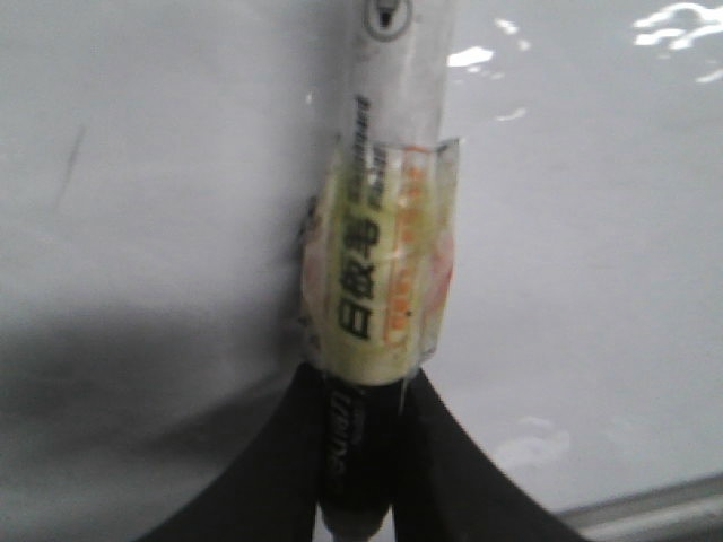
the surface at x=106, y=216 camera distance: 11 cm
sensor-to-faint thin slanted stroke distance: 11 cm
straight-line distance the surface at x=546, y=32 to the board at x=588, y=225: 5 cm
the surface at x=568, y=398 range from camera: 15 cm
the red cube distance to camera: not found
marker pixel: x=377, y=271
